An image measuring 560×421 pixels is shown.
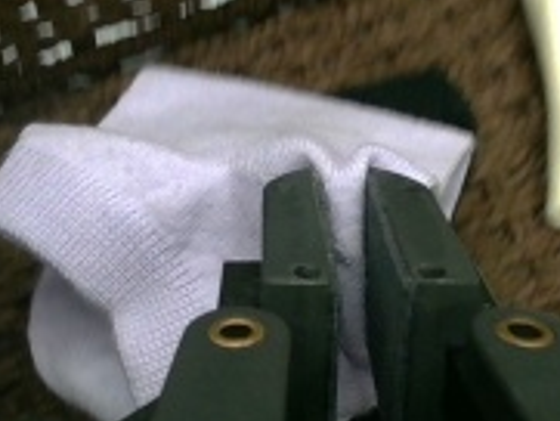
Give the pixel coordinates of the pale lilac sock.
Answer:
[140,236]

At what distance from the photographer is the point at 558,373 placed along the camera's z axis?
0.07m

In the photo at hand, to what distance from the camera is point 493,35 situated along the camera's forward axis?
19.9 centimetres

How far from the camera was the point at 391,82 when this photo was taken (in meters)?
0.19

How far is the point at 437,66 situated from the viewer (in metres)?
0.20

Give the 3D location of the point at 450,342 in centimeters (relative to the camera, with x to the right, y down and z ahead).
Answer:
(2.0, 1.6, 8.0)

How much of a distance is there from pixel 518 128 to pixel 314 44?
0.208 feet

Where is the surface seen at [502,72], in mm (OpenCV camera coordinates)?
(64, -40, 193)

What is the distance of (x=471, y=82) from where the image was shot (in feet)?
0.63

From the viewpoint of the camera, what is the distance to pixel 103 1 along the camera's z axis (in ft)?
0.59

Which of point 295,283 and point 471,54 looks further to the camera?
point 471,54

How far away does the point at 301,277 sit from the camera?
8.4cm

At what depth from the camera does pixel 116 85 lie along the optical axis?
0.650 ft

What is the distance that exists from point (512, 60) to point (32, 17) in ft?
0.44

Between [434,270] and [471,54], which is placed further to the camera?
[471,54]

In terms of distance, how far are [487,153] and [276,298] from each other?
0.389 ft

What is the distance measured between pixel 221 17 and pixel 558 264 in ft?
0.39
